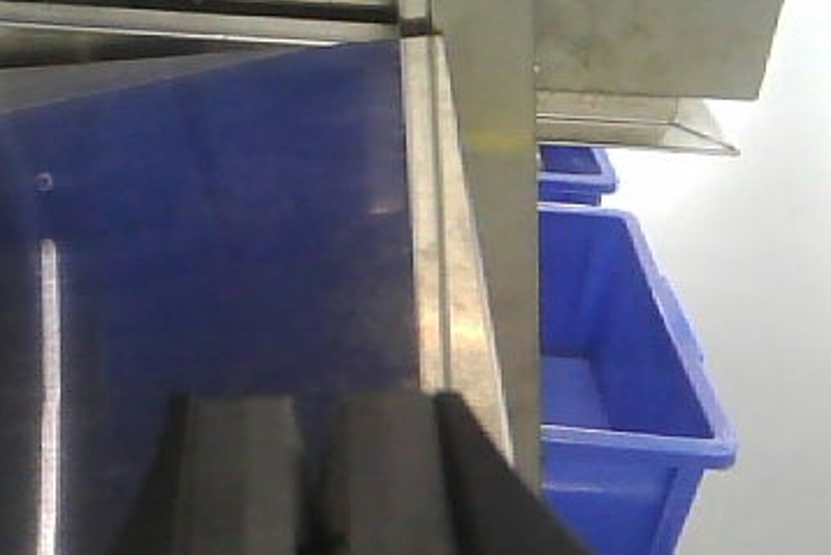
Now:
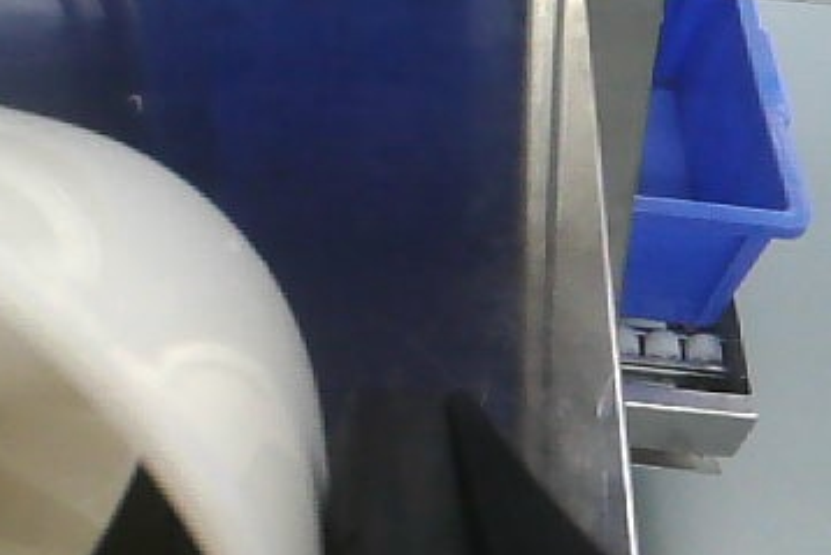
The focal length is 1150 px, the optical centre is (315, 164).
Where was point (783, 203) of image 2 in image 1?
[708, 432]
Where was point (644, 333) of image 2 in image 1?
out of view
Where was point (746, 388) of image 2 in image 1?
out of view
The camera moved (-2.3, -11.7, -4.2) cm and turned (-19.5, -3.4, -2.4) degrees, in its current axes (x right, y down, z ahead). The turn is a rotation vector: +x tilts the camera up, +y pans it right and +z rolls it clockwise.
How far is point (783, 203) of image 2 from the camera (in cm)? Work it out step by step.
Match in image 1: (708, 432)
Lens distortion: small
With the camera's turn undone = (708, 432) rotated by (19.5, 3.4, 2.4) degrees = (773, 55)
Disparity in y = 55 − 203 = -148 px
Pixels from centre = 55 − 164 = -109 px
Depth = (focal length × move down − pixels from centre × move ahead) ÷ disparity = (1150 × (-11.7) − (-109) × (-4.2)) ÷ (-148) = (-13455 − 457.8) ÷ (-148) = -13912.8 ÷ (-148) = 94.0 cm
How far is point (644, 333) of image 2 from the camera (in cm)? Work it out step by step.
Match in image 1: out of view, so can't triangulate
Depth by eye ≈ 104.8 cm
